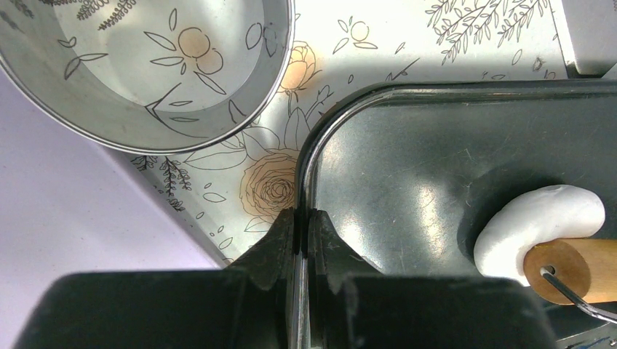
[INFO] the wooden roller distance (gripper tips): 164 mm.
